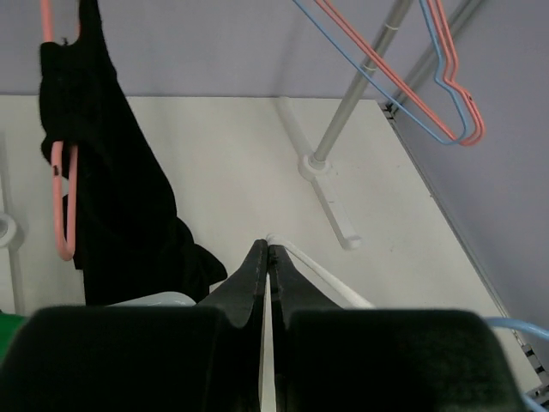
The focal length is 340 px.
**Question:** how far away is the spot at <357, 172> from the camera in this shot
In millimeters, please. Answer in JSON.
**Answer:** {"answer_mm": 728}

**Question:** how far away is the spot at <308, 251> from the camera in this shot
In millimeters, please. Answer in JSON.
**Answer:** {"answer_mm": 589}

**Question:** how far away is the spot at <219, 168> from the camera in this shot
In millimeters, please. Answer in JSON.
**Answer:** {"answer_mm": 626}

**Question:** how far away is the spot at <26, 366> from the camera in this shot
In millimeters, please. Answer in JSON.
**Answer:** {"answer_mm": 31}

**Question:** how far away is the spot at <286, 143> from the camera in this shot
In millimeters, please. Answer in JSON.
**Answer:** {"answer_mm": 711}

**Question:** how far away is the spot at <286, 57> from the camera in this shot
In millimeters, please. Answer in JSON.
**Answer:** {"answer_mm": 688}

